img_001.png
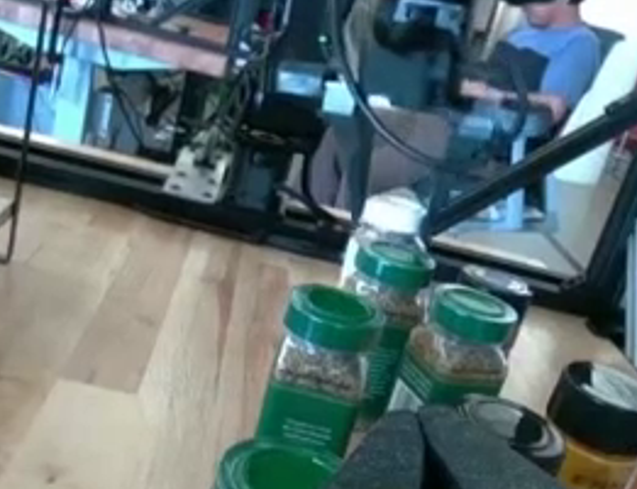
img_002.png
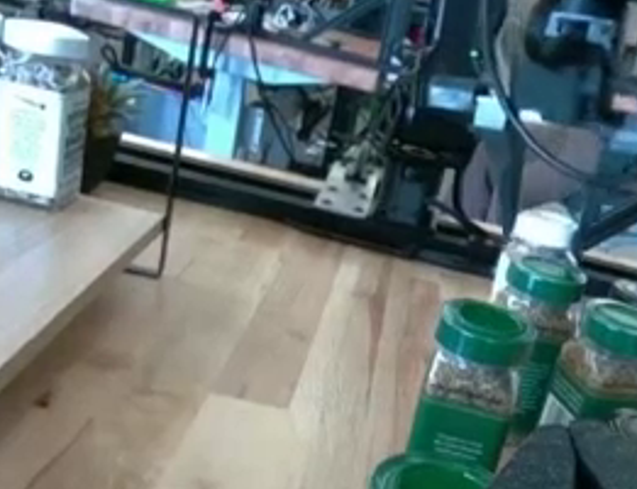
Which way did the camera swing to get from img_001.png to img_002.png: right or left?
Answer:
Left.
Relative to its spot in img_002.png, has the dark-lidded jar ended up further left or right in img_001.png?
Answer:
Left.
